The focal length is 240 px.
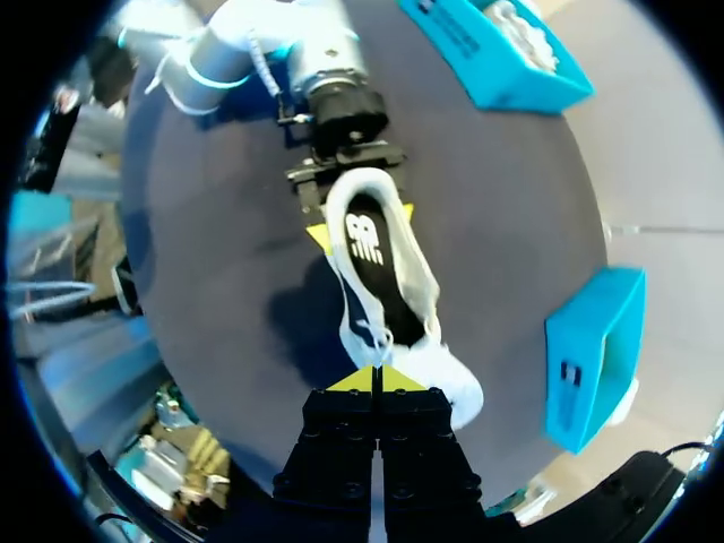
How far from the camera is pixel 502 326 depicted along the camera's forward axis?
0.35 metres

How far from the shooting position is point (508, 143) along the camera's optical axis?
0.33 m

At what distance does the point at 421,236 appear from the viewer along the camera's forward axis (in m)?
0.31

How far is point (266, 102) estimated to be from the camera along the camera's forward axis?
0.825ft

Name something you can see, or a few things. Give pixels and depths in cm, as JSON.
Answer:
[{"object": "black insole", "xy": [368, 255], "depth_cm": 26.1}]

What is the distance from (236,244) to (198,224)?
0.236 feet

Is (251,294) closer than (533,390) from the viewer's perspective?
Yes

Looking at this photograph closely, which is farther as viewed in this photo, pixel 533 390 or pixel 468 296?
pixel 533 390

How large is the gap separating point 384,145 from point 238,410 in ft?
1.37

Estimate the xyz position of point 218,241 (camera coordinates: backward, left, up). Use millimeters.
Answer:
(-261, 210, 48)

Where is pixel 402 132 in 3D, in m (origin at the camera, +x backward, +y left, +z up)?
(-0.294, -0.034, 0.208)

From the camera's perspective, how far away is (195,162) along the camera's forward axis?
24.0cm

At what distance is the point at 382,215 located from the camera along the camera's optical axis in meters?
0.26

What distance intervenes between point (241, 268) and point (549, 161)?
580 millimetres

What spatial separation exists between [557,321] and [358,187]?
41.5 cm

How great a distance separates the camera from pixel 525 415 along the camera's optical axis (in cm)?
39.4

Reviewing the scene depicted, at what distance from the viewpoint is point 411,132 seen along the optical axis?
0.30 meters

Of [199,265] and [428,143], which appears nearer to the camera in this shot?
[199,265]
